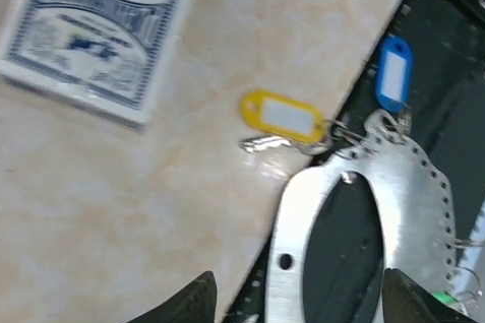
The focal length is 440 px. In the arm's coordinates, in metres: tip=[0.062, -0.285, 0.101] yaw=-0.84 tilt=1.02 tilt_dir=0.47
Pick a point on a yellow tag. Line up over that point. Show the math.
Yellow tag: pixel (281, 116)
Where the gripper would land: (235, 274)
Gap right in the picture ≈ 0.024 m
Gap up in the picture ≈ 0.088 m
Picture right, in the arm's axes = (cos(yaw), sin(yaw)) = (cos(-0.84), sin(-0.84)) = (0.667, -0.745)
Picture up, in the arm's axes = (-sin(yaw), cos(yaw)) = (0.745, 0.667)
Move = gap right × picture right + gap up × picture up = 0.024 × (0.667, -0.745) + 0.088 × (0.745, 0.667) = (0.082, 0.041) m
Target = tip + move = (0.062, -0.285) + (0.082, 0.041) = (0.144, -0.244) m
Length of the move = √(0.082² + 0.041²) = 0.092 m
Lined up to begin with (within 0.02 m)? 0.092 ≥ 0.02, so no
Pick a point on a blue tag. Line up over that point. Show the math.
Blue tag: pixel (395, 57)
Where the gripper would land: (235, 274)
Gap right in the picture ≈ 0.097 m
Gap up in the picture ≈ 0.134 m
Picture right, in the arm's axes = (cos(yaw), sin(yaw)) = (cos(-0.84), sin(-0.84)) = (0.667, -0.745)
Picture up, in the arm's axes = (-sin(yaw), cos(yaw)) = (0.745, 0.667)
Move = gap right × picture right + gap up × picture up = 0.097 × (0.667, -0.745) + 0.134 × (0.745, 0.667) = (0.165, 0.017) m
Target = tip + move = (0.062, -0.285) + (0.165, 0.017) = (0.227, -0.268) m
Length of the move = √(0.165² + 0.017²) = 0.166 m
Lined up to begin with (within 0.02 m)? 0.166 ≥ 0.02, so no
